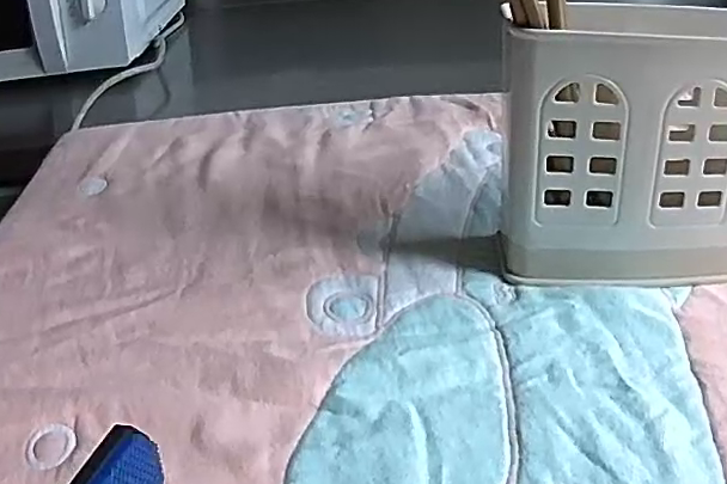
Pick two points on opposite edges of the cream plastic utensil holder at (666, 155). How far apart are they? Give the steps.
Actual size ≈ 15.8 cm
Edges: (676, 6), (676, 283)
Apparent size = 283 − 6 = 277 px
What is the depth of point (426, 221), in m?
0.47
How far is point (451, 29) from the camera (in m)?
0.93
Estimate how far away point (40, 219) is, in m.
0.47
